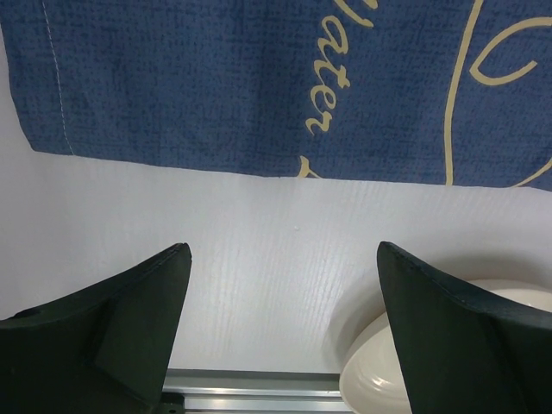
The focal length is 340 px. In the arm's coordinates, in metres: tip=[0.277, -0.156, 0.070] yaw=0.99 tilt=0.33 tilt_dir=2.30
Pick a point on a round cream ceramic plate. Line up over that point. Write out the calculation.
Round cream ceramic plate: at (373, 388)
Where the gripper would land: (274, 188)
Error right in the picture: about 0.087 m
Error up in the picture: about -0.215 m
Picture right, in the arm's axes = (cos(yaw), sin(yaw)) = (cos(0.99), sin(0.99)) = (0.549, 0.836)
Picture up, in the arm's axes = (-sin(yaw), cos(yaw)) = (-0.836, 0.549)
Move = error right * picture right + error up * picture up = 0.087 * (0.549, 0.836) + (-0.215) * (-0.836, 0.549) = (0.228, -0.045) m
Target = tip + move = (0.277, -0.156) + (0.228, -0.045) = (0.505, -0.201) m
Length of the move = sqrt(0.228^2 + (-0.045)^2) = 0.232 m
Lined up to begin with (within 0.02 m)? 0.232 >= 0.02, so no
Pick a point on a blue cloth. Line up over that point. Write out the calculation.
Blue cloth: at (354, 90)
Where the gripper would land: (274, 188)
Error right in the picture: about 0.041 m
Error up in the picture: about 0.057 m
Picture right, in the arm's axes = (cos(yaw), sin(yaw)) = (cos(0.99), sin(0.99)) = (0.549, 0.836)
Picture up, in the arm's axes = (-sin(yaw), cos(yaw)) = (-0.836, 0.549)
Move = error right * picture right + error up * picture up = 0.041 * (0.549, 0.836) + 0.057 * (-0.836, 0.549) = (-0.025, 0.066) m
Target = tip + move = (0.277, -0.156) + (-0.025, 0.066) = (0.252, -0.090) m
Length of the move = sqrt((-0.025)^2 + 0.066^2) = 0.071 m
Lined up to begin with (within 0.02 m)? 0.071 >= 0.02, so no
